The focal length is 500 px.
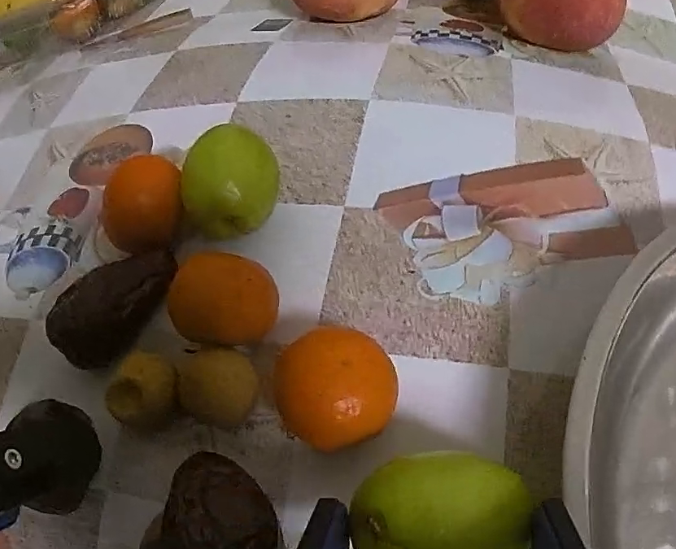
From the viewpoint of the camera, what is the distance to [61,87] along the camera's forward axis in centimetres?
29.5

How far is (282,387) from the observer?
137mm

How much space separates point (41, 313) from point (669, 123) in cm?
31.4

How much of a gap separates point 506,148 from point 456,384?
0.358ft

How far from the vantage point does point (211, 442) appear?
6.11 inches

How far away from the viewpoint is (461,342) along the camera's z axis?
16.4 centimetres

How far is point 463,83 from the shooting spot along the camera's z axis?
23.3 cm

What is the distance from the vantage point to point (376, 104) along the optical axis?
227 mm

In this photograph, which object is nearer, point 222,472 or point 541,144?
point 222,472

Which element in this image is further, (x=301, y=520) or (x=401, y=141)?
(x=401, y=141)

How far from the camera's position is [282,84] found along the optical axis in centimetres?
24.5

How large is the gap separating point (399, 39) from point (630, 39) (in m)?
0.164

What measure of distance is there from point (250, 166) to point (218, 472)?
0.105 m

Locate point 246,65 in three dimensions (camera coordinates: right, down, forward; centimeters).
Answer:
(-5.4, -11.8, 26.1)

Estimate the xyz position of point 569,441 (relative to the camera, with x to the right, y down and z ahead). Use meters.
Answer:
(0.058, 0.041, 0.112)

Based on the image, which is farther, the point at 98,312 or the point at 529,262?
the point at 529,262

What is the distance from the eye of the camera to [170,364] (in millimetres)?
156

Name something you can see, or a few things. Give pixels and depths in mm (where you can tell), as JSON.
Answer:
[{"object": "green apple", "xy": [441, 525], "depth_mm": 96}, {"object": "clear plastic tray", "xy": [72, 4]}, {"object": "checkered printed cloth", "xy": [420, 126], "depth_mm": 216}]
